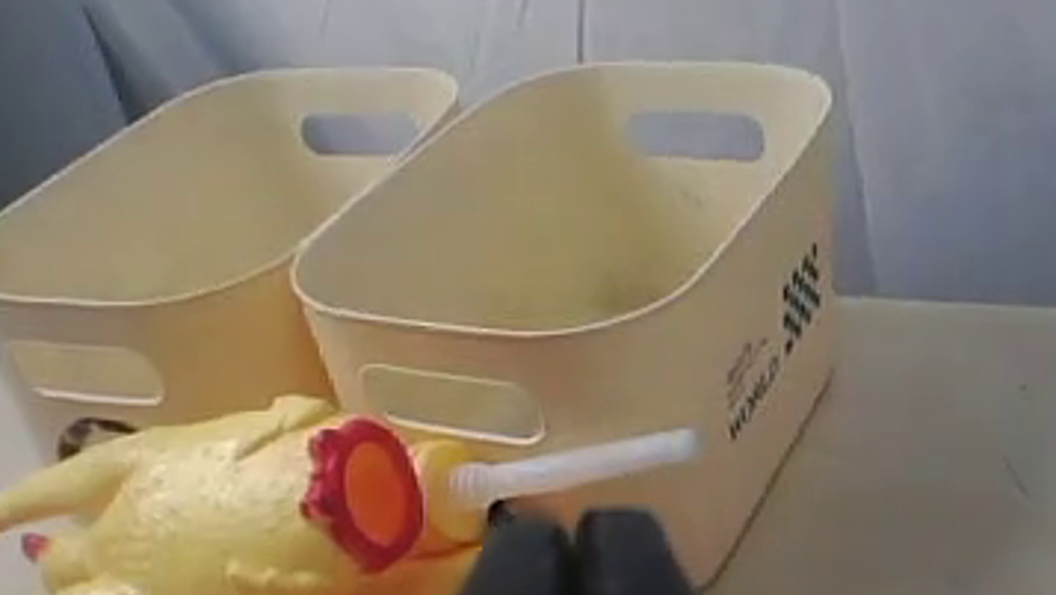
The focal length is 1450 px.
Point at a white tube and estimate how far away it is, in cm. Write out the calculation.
Pixel: (480, 483)
Endpoints: (453, 490), (696, 439)
Apparent size = sqrt((696 - 453)^2 + (490 - 439)^2) = 248 px
Actual size ≈ 9.1 cm
Depth = focal length * actual size / apparent size = 1450 * 9.1 / 248 = 53.2 cm
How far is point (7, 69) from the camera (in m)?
1.303
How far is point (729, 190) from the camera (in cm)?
71.6
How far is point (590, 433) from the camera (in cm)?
51.7
